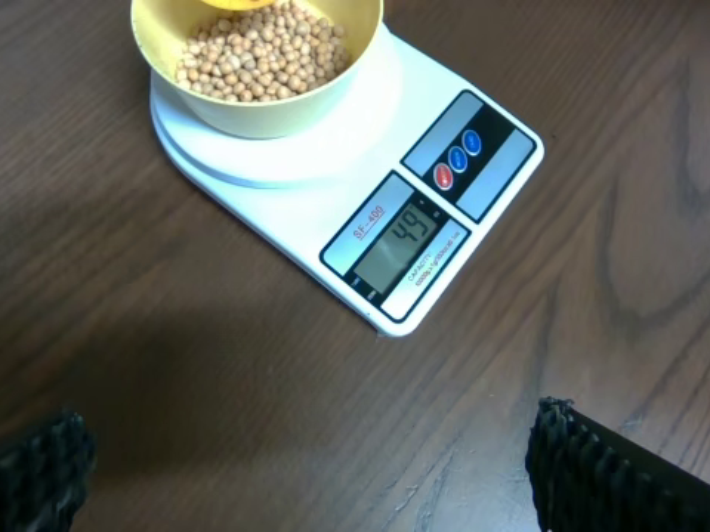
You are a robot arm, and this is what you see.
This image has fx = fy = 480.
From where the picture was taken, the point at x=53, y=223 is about 10.3 in away.
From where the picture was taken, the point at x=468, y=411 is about 9.7 in away.
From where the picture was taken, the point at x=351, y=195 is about 10.2 in away.
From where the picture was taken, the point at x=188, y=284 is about 10.1 in away.
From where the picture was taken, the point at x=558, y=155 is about 12.1 in away.
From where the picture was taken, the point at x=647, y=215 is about 11.7 in away.
